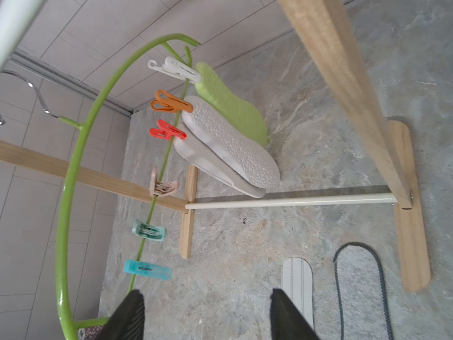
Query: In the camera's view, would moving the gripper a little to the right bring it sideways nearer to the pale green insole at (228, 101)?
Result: Yes
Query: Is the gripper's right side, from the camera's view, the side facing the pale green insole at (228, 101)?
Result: Yes
